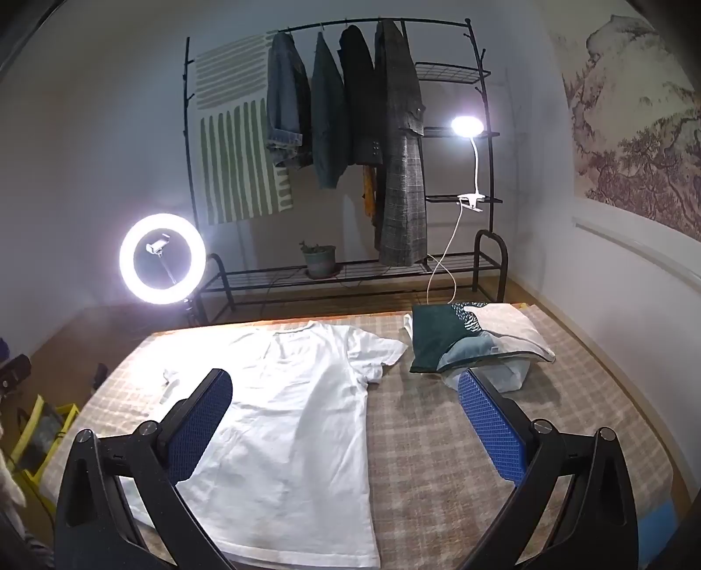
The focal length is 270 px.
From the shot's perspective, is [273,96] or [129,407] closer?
[129,407]

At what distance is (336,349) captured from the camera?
549mm

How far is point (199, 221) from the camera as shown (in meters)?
1.168

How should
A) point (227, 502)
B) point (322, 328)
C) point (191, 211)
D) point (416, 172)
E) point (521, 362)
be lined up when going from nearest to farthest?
point (227, 502) → point (521, 362) → point (322, 328) → point (416, 172) → point (191, 211)

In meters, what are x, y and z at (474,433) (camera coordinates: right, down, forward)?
(0.183, 0.202, 0.312)

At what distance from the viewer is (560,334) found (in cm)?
48.0

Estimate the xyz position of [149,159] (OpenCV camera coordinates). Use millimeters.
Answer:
(-1361, -916, 1322)

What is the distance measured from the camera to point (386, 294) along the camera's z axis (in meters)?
1.478

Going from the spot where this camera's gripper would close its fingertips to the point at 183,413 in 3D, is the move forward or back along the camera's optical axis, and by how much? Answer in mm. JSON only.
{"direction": "back", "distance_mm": 60}

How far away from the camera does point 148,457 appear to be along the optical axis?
4.7 cm

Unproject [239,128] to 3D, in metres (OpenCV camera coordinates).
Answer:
(-0.465, -0.715, 0.952)

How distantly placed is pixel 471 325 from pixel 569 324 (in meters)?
0.955

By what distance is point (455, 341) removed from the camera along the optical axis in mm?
454

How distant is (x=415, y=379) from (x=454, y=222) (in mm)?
1328

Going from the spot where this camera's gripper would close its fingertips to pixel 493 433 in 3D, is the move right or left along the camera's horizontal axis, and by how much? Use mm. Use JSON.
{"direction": "right", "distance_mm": 51}

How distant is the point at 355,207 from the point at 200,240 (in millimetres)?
1005

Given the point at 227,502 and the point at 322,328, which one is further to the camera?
the point at 322,328

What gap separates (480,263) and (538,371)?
0.993 metres

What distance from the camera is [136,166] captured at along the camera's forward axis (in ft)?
4.388

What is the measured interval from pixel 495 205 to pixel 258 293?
5.202ft

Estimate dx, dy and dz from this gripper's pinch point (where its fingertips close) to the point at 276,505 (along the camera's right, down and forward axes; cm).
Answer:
(-8.5, 22.1, 11.1)

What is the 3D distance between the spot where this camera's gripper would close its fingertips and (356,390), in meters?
0.331

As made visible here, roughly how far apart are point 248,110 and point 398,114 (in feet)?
2.163

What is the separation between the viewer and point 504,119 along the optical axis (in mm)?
1162

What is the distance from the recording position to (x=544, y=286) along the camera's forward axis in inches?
46.17

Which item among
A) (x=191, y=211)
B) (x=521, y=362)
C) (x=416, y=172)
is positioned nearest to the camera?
(x=521, y=362)

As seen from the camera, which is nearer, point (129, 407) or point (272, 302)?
point (129, 407)
